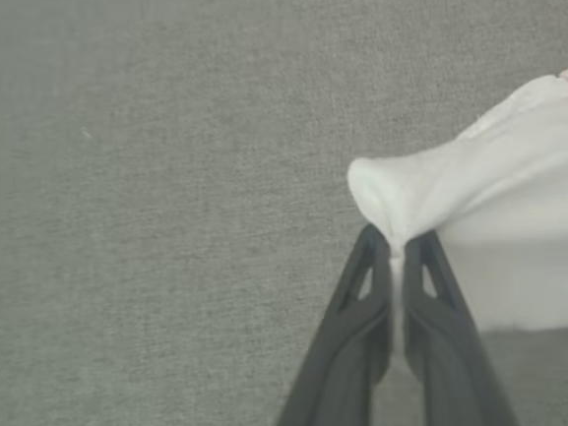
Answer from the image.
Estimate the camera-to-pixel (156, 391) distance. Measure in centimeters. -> 20.8 centimetres
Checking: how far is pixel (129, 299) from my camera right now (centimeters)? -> 22.4 centimetres
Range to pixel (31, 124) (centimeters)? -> 27.6 centimetres
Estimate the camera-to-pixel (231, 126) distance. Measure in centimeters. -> 23.5 centimetres
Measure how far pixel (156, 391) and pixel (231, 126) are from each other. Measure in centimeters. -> 11.6 centimetres
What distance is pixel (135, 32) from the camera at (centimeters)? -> 27.7 centimetres
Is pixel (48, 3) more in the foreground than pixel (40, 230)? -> no
